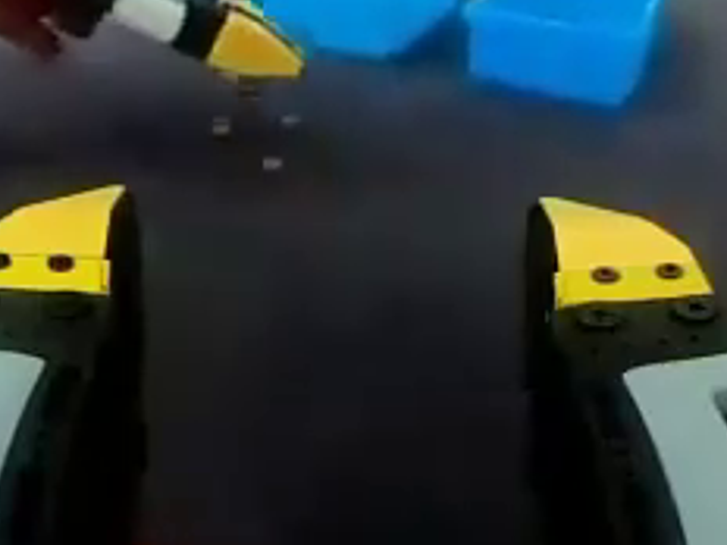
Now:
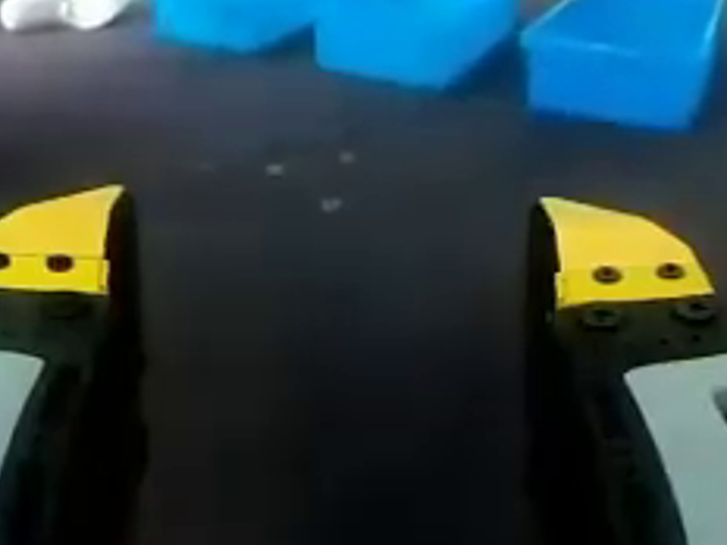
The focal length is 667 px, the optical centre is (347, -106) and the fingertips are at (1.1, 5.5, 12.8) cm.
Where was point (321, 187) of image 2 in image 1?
[262, 147]
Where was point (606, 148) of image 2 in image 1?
[545, 120]
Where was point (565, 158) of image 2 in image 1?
[505, 127]
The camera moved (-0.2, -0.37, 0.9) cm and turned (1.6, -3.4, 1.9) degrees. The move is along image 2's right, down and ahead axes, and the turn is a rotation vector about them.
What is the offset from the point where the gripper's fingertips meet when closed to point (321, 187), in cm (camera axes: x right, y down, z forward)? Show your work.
Same point in image 1: (262, 147)
Lens distortion: too large to triangulate
Depth ≈ 31.8 cm
Right of the camera ≈ -1.4 cm
Down from the camera ≈ 15.0 cm
From the fingertips = (right, down, depth) - fingertips = (-1.4, 15.0, 31.8) - (1.1, 5.5, 12.8) = (-2.5, 9.5, 19.0) cm
Is that point where the fingertips would close? no
